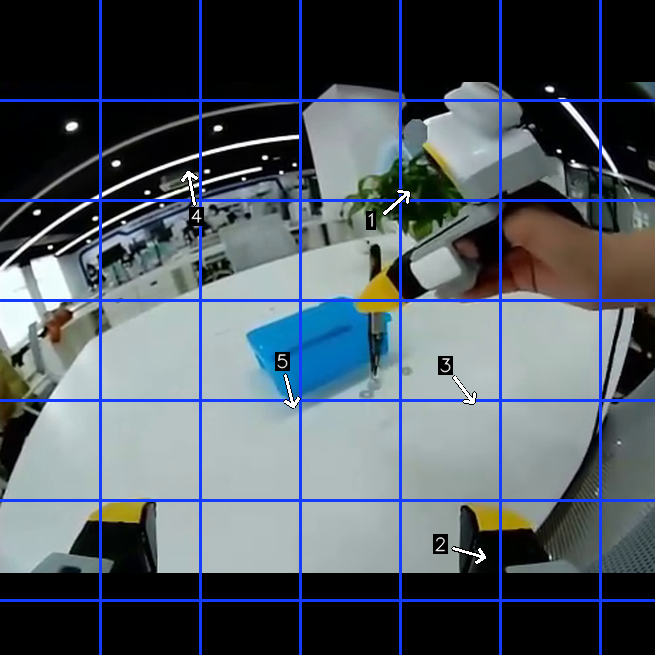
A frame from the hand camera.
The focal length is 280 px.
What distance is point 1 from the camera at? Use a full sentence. The depth at point 1 is 610 mm.
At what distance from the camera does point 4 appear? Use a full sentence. In camera coordinates, point 4 has a depth of 4210 mm.
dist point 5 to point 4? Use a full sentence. The distance from point 5 to point 4 is 5552 mm.
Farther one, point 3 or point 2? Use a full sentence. Measured from the camera, the farther of point 3 and point 2 is point 3.
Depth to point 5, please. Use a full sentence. The camera is separated from point 5 by 307 mm.
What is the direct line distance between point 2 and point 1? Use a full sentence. Point 2 and point 1 sit about 702 mm from each other.
